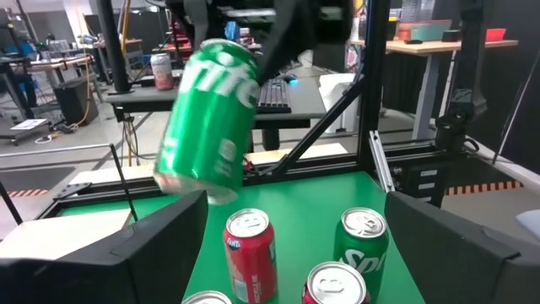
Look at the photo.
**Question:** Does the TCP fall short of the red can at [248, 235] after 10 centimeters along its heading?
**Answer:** yes

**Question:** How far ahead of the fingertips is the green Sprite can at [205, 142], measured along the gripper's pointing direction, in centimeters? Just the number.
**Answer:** 8.5

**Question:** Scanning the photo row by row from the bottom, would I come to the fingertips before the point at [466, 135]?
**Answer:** yes

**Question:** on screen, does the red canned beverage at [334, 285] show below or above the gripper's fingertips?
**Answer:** below

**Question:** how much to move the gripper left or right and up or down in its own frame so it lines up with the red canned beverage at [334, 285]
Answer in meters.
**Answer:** 0.048 right, then 0.149 down

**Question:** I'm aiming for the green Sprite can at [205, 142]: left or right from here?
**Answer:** left

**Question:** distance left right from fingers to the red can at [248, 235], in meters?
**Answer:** 0.040 left

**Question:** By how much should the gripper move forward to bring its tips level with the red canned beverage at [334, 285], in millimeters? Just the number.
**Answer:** 103

